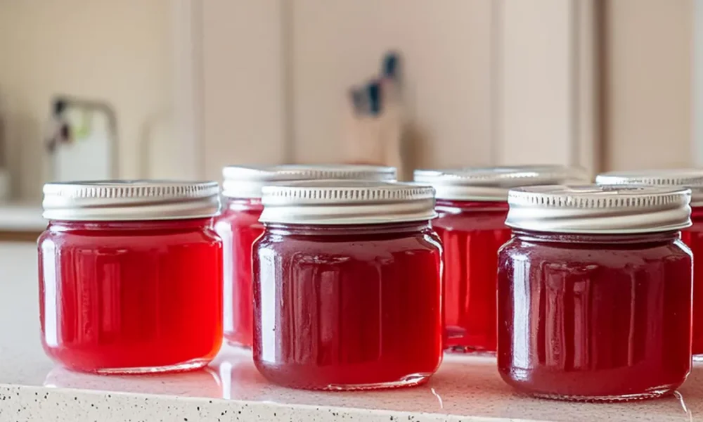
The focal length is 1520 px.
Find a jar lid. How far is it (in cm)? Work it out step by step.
Location: (600, 209)
Edges: (510, 209), (689, 209)
Size in pixels = 689 - 510 = 179 px
Physical size ~ 7.2 cm
Depth = focal length * physical size / size in pixels = 1520 * 7.2 / 179 = 61.1 cm
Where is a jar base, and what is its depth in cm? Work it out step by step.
Location: (611, 399)
Edges: (529, 394), (675, 389)
Size in pixels = sqrt((675 - 529)**2 + (394 - 389)**2) = 146 px
Physical size ~ 5.9 cm
Depth = focal length * physical size / size in pixels = 1520 * 5.9 / 146 = 61.4 cm
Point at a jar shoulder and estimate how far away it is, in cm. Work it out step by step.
Location: (592, 252)
Edges: (498, 252), (691, 254)
Size in pixels = sqrt((691 - 498)**2 + (254 - 252)**2) = 193 px
Physical size ~ 7.7 cm
Depth = focal length * physical size / size in pixels = 1520 * 7.7 / 193 = 60.6 cm
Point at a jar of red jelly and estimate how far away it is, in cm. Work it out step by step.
Location: (595, 292)
Edges: (584, 398), (607, 185)
Size in pixels = sqrt((607 - 584)**2 + (398 - 185)**2) = 214 px
Physical size ~ 8.5 cm
Depth = focal length * physical size / size in pixels = 1520 * 8.5 / 214 = 60.4 cm
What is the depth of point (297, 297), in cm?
62.7
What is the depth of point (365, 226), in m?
0.626
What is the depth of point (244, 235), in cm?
72.8
